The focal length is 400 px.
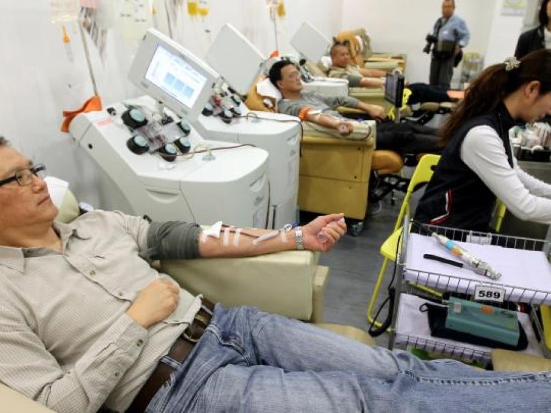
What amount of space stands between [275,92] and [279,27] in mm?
1570

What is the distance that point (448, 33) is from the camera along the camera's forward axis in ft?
17.9

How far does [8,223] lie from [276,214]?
134 centimetres

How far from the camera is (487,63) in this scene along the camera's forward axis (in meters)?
5.82

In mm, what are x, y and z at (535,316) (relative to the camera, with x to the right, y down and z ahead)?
(871, 368, 1371)

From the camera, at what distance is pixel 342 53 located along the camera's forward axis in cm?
424

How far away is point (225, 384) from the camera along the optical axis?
956mm

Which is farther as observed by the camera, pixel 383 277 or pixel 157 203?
pixel 383 277

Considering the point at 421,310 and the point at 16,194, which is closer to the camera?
the point at 16,194

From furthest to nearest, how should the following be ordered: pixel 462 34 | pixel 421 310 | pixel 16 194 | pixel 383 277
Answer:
1. pixel 462 34
2. pixel 383 277
3. pixel 421 310
4. pixel 16 194

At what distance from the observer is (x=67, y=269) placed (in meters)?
1.05

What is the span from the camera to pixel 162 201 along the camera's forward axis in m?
1.53

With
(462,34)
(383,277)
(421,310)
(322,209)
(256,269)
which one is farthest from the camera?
(462,34)

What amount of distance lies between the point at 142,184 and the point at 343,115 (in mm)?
2262

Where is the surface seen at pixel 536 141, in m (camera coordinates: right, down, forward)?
(1.37, -0.34, 2.15)

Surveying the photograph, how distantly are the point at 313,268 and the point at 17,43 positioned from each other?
52.5 inches

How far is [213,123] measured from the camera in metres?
2.11

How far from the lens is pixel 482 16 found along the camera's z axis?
20.6ft

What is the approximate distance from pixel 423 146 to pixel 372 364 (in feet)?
6.63

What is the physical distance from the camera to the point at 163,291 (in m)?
1.09

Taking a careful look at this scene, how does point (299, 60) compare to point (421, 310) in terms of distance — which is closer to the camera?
point (421, 310)

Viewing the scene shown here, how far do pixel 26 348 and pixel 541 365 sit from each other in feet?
4.14

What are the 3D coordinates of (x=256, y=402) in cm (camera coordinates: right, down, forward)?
(-4, 45, 91)
